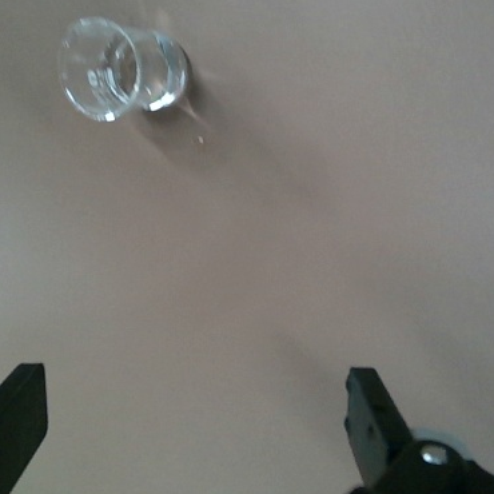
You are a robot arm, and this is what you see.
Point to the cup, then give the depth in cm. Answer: (120, 70), 30.7 centimeters
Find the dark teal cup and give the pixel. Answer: This photo doesn't show any dark teal cup.
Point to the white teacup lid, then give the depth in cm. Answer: No white teacup lid in view, so I can't say.
